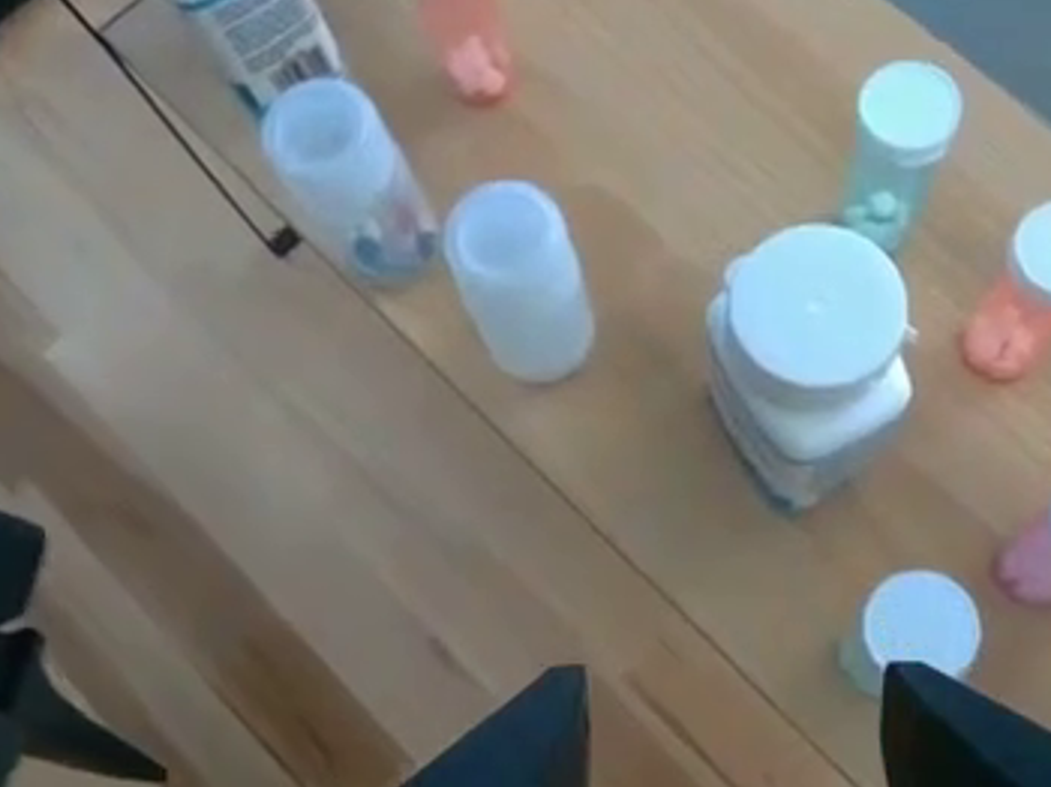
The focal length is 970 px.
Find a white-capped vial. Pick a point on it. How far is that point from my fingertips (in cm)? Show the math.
Where the fingertips would meet: pixel (754, 702), depth ≈ 10.9 cm
White-capped vial: pixel (911, 94), depth ≈ 24.6 cm
Forward = object depth - fingertip depth = 24.6 - 10.9 = 13.7 cm
Right of the fingertips ≈ 5.3 cm
Down from the fingertips ≈ -13.1 cm
Total distance = sqrt(forward^2 + right^2 + down^2) = sqrt(13.7^2 + 5.3^2 + (-13.1)^2) = 19.7 cm
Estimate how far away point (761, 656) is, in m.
0.28
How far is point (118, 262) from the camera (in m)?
0.48
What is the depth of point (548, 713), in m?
0.09
